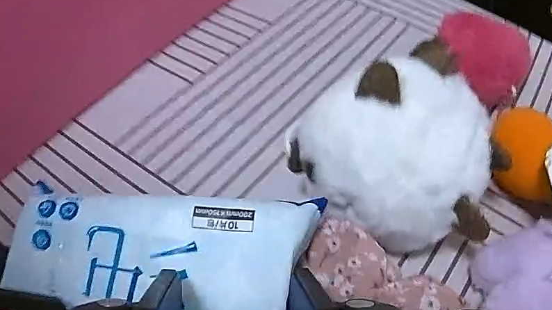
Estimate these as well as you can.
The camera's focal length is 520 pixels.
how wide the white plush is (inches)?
2.5 inches
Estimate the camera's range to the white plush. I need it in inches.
6.9 inches
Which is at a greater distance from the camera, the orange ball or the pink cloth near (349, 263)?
the orange ball
